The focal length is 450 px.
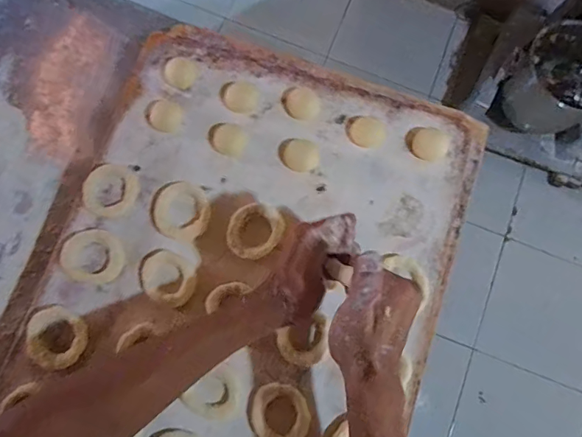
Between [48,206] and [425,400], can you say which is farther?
[425,400]

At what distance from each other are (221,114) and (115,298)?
0.797ft

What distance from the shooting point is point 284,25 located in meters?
1.69

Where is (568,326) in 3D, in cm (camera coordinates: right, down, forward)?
(86.4, 33.8, 143.6)

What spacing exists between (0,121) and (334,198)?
0.44 metres

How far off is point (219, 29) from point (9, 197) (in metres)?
1.27

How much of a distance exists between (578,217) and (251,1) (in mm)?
1383

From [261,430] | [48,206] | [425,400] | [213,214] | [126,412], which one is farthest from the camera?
[425,400]

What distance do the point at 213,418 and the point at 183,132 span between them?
31.8 cm

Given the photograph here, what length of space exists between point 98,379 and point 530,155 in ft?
5.05

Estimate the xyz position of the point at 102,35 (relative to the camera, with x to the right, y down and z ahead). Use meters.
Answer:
(-0.259, -0.251, 0.619)

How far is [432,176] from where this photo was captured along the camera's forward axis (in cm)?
53.6

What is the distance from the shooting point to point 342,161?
53.2 centimetres

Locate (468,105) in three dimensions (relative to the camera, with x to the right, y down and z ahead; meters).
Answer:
(0.570, -0.363, 1.500)

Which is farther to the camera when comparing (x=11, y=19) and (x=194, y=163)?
(x=11, y=19)

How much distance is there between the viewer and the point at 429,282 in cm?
50.0

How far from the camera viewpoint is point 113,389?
41.2 centimetres

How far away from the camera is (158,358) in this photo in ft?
1.39

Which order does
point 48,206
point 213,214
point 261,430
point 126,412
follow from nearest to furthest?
point 126,412, point 261,430, point 213,214, point 48,206

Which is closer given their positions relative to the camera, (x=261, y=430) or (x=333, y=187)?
(x=261, y=430)

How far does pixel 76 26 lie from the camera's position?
0.62m

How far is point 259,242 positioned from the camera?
19.39 inches

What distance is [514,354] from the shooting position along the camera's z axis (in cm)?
141.6
